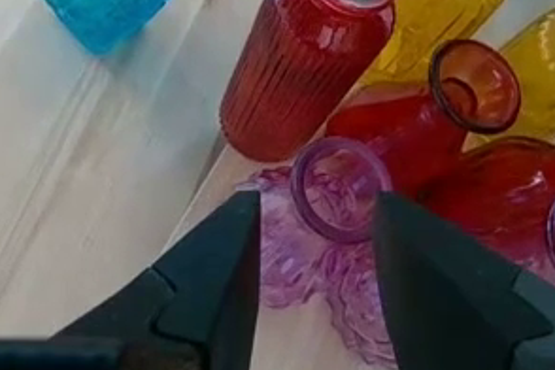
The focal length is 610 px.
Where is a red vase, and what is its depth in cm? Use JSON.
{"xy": [323, 23], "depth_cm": 23.5}
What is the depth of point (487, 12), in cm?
30.0
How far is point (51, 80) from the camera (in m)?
0.355
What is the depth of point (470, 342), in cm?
6.8
